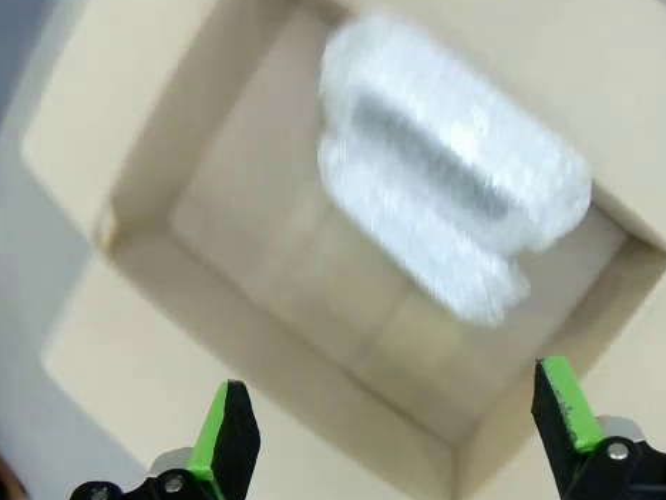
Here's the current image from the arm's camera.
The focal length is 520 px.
Prompt: how far is it the box at (332, 318) to pixel (37, 191)
[1] 161.6 cm
[2] 348.5 cm
Response: [1]

Prompt: Pixel (37, 191) vs the box at (332, 318), which is nearer the lens?
[1] the box at (332, 318)
[2] pixel (37, 191)
Response: [1]

Prompt: What's the distance to pixel (565, 33) from the camera position?
[1] 26.9 cm
[2] 55.5 cm
Response: [1]

Prompt: For this image, is the camera closer to pixel (439, 116) or not, when compared with pixel (545, 277)?
[1] Yes
[2] No
Response: [1]

Prompt: Which is further into the scene, pixel (150, 26) or pixel (51, 476)?
[1] pixel (150, 26)
[2] pixel (51, 476)
Response: [2]

